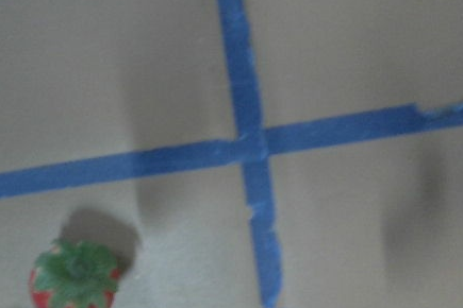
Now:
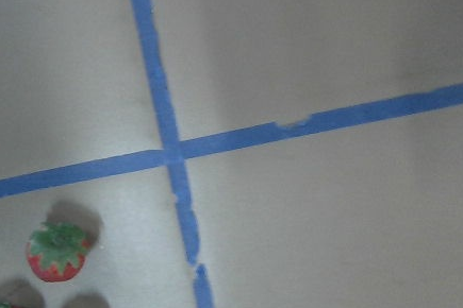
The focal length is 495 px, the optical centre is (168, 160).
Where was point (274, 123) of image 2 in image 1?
[412, 107]
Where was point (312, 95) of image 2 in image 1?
out of view
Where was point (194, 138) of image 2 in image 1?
[286, 124]
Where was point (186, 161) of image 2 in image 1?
[271, 159]
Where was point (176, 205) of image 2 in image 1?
[250, 223]
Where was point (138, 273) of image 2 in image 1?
out of view
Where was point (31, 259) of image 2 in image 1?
[36, 296]
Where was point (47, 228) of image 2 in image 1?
[61, 250]
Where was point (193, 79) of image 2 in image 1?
[291, 34]
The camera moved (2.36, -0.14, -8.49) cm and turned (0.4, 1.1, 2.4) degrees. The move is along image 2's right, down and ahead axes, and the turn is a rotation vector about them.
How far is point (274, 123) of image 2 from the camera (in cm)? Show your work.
Match in image 1: (412, 107)
Lens distortion: small
Without the rotation = (412, 107) rotated by (-0.4, -1.1, -2.4) degrees = (398, 101)
Shift in x = 398 − 274 = 124 px
Pixels from centre = 398 − 168 = 230 px
Depth = (focal length × move right − pixels from centre × move ahead) / shift = (495 × 2.36 − 230 × (-8.49)) / 124 = (1168.2 − (-1952.7)) / 124 = 3120.9 / 124 = 25.2 cm
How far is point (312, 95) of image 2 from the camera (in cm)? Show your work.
Match in image 1: out of view, so can't triangulate
Depth ≈ 24.5 cm
